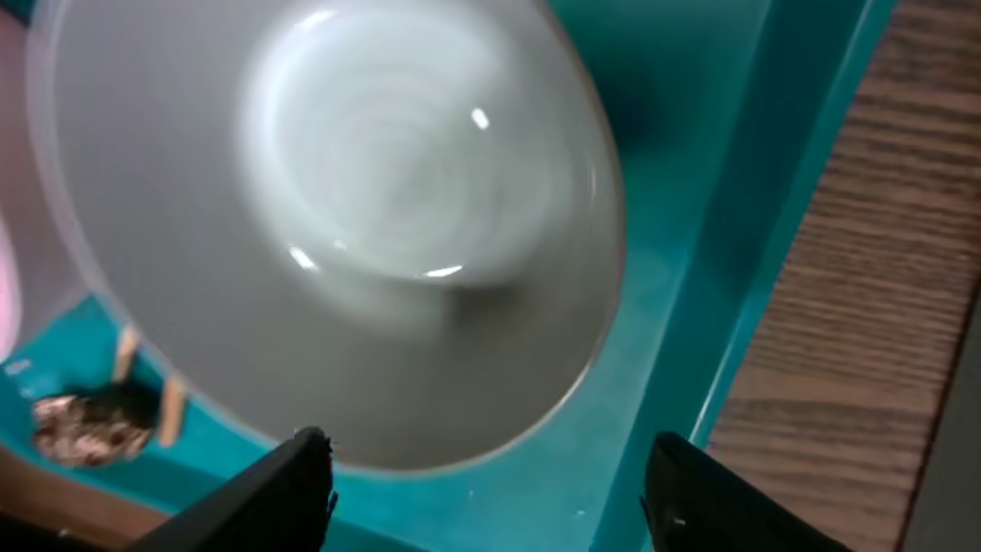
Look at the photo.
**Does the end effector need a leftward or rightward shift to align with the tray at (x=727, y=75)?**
right

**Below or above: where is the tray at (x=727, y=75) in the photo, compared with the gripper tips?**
In the photo, the tray at (x=727, y=75) is above the gripper tips.

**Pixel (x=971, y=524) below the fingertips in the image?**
Yes.

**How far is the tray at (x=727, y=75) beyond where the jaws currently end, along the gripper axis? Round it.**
4cm ahead.

